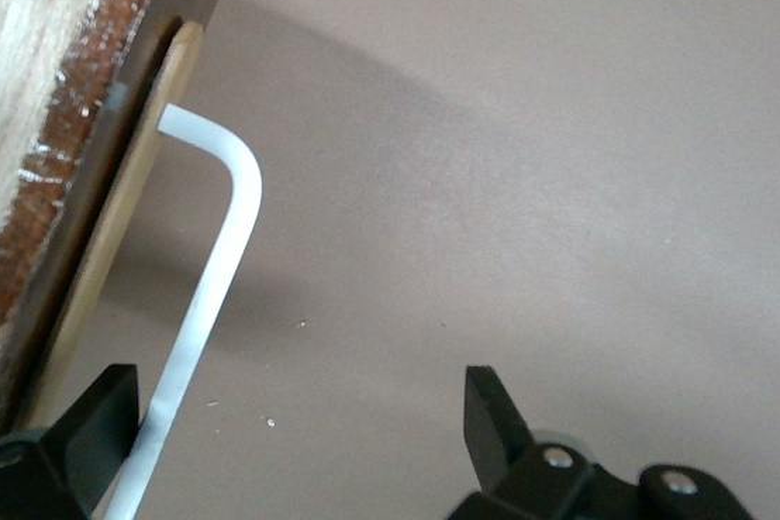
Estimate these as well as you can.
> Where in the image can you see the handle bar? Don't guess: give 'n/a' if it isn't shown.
<210, 274>
